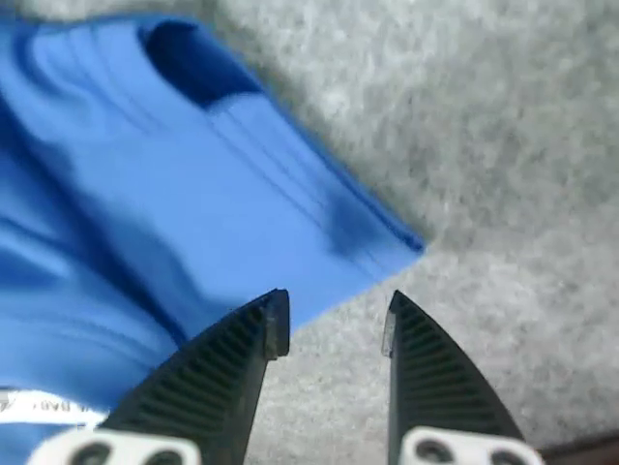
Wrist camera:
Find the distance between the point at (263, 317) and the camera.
12.2 centimetres, roughly.
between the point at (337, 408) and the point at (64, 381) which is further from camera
It would be the point at (337, 408).
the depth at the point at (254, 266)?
Maybe 15.0 centimetres.
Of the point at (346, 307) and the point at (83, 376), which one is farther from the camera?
That would be the point at (346, 307).
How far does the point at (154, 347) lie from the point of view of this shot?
Looks like 14.7 centimetres.
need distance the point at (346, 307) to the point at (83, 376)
Best guess: 8.9 centimetres.
